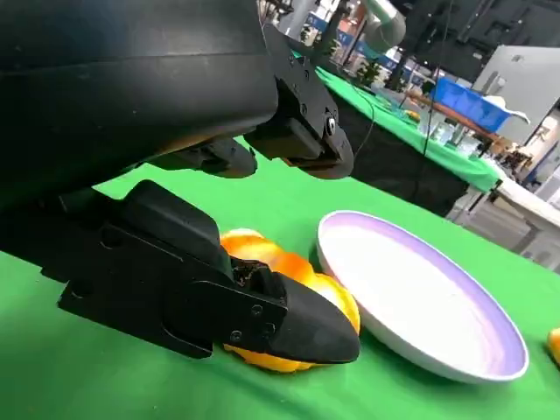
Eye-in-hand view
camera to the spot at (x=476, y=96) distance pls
1.018 m
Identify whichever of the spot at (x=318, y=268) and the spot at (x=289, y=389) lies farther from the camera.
the spot at (x=318, y=268)
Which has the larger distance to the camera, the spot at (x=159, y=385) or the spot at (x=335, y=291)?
the spot at (x=335, y=291)
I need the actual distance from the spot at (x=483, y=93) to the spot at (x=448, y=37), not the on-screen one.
0.934 m
